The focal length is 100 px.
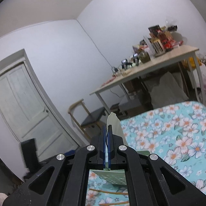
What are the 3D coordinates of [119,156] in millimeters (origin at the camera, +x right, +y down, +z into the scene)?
(13, 43, 70)

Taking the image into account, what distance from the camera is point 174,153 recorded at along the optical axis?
23.8 cm

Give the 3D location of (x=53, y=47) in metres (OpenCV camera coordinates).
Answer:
(-0.956, -1.042, 1.489)

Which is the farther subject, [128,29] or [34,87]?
[128,29]

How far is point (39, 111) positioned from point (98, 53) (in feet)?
6.07

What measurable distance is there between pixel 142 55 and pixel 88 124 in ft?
3.61

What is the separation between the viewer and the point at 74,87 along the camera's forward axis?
1.64 metres

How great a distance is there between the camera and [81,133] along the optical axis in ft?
5.07

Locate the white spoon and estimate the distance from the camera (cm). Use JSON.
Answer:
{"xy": [113, 121], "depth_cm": 13.9}

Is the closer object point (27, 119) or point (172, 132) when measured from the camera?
point (172, 132)

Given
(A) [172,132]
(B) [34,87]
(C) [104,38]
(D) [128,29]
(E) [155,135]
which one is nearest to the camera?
(A) [172,132]

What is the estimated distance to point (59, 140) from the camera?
5.006ft

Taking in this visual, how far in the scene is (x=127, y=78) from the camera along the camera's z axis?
82.7 centimetres

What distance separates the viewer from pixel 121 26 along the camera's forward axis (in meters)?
1.59

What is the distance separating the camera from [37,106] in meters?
1.40

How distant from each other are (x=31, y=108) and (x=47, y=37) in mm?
1409

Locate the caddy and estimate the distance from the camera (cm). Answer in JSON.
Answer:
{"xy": [115, 177], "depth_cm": 21.9}

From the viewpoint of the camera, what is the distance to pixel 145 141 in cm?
38.6

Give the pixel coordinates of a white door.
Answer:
(21, 103)

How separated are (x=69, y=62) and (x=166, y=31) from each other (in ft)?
5.78
